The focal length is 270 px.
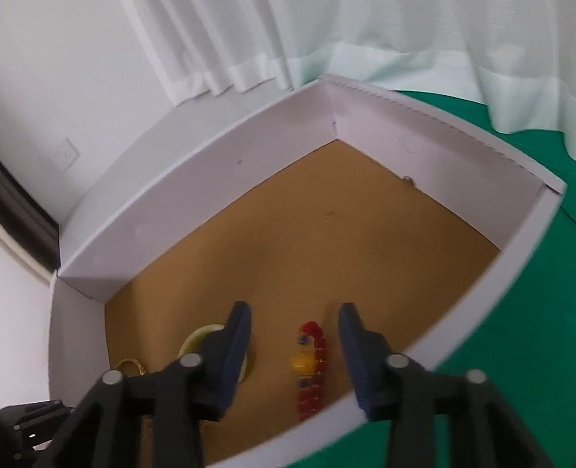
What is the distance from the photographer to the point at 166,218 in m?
0.318

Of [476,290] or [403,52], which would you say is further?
[403,52]

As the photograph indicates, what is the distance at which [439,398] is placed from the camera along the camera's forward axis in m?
0.060

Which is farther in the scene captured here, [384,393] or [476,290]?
[476,290]

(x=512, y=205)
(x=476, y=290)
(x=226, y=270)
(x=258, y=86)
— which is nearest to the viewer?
(x=476, y=290)

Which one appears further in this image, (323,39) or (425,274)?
(323,39)

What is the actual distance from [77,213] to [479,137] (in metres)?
0.956

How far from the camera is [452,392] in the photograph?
0.061 meters

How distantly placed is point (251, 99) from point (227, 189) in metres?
0.418

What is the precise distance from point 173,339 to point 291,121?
286 millimetres

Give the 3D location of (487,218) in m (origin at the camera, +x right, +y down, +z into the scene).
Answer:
(0.174, -0.014, 0.192)

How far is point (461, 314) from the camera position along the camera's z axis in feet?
0.340

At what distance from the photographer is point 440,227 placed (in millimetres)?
225

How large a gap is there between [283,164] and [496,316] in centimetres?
29.6

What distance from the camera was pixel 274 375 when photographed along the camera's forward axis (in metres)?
0.193

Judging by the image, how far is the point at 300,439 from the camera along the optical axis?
3.57 inches

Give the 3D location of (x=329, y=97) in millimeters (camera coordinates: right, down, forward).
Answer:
(53, -177, 321)

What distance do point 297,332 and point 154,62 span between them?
953 millimetres

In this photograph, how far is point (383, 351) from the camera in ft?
0.268

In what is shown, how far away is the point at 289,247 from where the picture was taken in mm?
258

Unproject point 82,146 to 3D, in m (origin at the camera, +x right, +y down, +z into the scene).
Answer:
(-0.689, -0.295, 0.685)

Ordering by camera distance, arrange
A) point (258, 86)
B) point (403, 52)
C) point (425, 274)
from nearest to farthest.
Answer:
point (425, 274) < point (403, 52) < point (258, 86)
